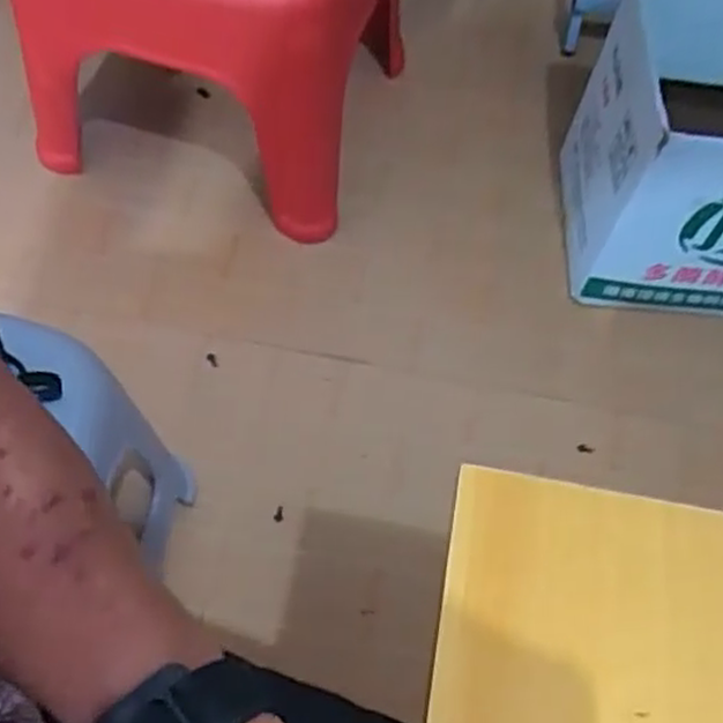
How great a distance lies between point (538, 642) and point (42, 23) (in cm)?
93.0

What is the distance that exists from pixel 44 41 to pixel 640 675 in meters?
0.967

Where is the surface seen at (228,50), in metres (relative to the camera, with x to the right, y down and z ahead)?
(-0.140, -0.318, 0.919)

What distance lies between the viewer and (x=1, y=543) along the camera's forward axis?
0.247 m

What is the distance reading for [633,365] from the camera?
108.8 cm

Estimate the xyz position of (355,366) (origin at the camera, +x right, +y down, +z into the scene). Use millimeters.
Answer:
(-8, 12, 1029)

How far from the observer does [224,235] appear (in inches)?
42.88

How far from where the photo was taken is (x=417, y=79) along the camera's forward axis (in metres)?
1.361

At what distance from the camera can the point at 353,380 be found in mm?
1024

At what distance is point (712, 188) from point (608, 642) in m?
0.706

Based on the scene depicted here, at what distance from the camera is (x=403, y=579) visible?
0.887m

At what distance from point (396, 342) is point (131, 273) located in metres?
0.350

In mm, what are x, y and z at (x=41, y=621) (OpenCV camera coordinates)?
(-96, 79, 242)

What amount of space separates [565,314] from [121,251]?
1.896 feet

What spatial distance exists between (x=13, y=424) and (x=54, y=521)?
3.5 cm

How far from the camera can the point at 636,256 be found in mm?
1034

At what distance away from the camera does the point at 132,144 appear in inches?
45.77

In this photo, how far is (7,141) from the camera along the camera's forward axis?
1.139 meters
